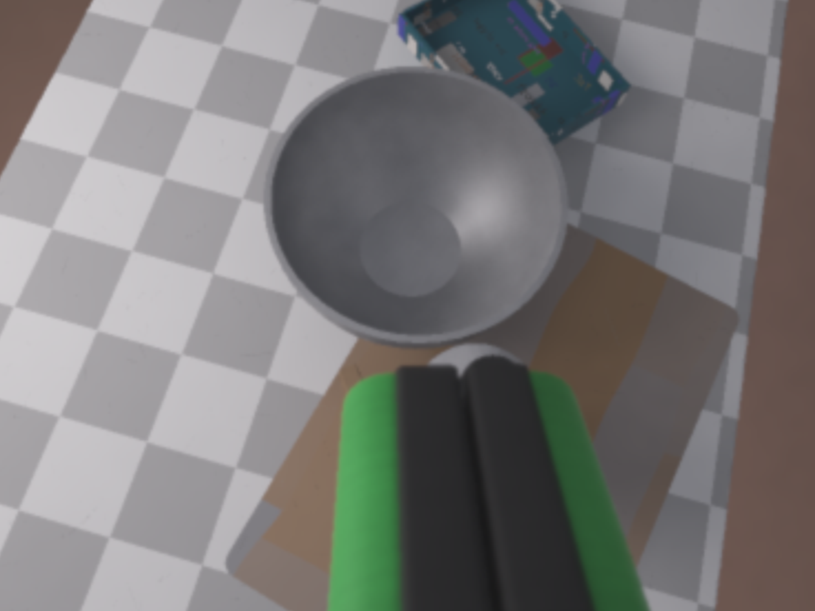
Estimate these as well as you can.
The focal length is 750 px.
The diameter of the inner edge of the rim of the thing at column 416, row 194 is 171 millimeters.
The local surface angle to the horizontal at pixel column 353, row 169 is 48 deg.
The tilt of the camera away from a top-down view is 17 deg.
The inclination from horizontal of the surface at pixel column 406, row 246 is 0 deg.
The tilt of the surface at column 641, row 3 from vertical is 90 deg.
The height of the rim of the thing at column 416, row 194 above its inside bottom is 84 millimeters.
